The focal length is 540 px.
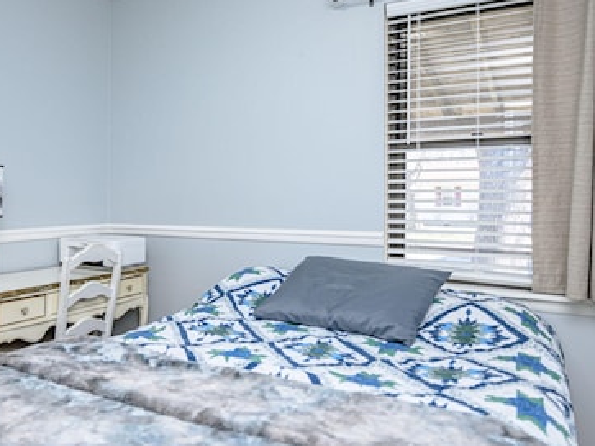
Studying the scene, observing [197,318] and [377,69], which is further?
[377,69]

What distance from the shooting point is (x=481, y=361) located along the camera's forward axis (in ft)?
5.92

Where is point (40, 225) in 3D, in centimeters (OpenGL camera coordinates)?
(-150, -2, -296)

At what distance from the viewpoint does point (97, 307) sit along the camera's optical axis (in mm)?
2736

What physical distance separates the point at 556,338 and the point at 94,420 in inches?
77.2

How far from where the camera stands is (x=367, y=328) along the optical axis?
206 cm

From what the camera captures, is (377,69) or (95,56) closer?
(377,69)

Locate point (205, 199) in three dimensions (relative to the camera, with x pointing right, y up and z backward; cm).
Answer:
(-56, 14, -318)

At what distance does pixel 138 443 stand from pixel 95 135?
107 inches

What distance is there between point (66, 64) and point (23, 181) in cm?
79

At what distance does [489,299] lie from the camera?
236cm

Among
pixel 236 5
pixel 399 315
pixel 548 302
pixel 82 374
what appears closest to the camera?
pixel 82 374

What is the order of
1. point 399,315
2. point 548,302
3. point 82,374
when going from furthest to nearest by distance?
point 548,302 → point 399,315 → point 82,374

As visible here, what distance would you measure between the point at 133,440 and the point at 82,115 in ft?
8.72

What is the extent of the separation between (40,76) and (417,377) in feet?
8.46

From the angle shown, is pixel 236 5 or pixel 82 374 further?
pixel 236 5

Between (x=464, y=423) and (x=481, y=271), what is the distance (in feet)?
4.93

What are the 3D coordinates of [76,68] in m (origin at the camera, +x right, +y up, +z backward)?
(-1.39, 0.97, -3.15)

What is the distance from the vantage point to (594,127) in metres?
2.30

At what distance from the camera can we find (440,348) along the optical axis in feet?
6.48

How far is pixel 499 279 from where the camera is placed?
8.46 ft

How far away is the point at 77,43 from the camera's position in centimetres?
316

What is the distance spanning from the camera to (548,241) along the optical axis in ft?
7.94
